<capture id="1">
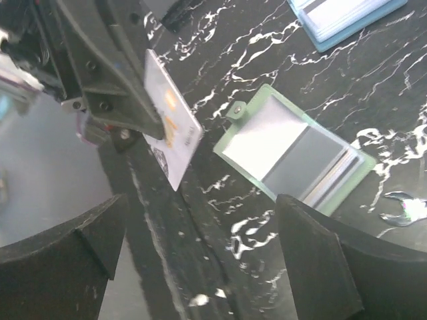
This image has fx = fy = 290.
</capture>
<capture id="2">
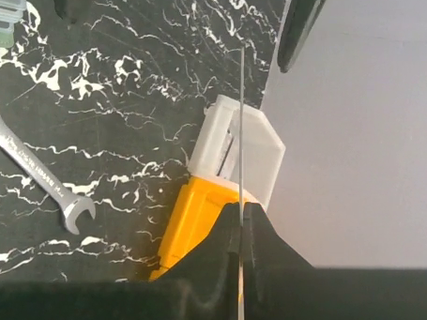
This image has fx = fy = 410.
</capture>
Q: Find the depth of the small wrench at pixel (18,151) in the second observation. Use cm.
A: 34.0
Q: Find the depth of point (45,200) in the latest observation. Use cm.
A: 37.7
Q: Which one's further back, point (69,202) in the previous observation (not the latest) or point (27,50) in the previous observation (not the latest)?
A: point (69,202) in the previous observation (not the latest)
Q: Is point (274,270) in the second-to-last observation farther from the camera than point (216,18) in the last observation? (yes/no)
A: No.
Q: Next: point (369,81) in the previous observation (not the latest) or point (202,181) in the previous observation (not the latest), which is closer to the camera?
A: point (369,81) in the previous observation (not the latest)
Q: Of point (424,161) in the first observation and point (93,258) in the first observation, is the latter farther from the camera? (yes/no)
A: No.
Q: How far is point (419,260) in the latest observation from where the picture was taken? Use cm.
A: 60.6
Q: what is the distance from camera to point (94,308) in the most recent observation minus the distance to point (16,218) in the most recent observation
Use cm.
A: -31.4
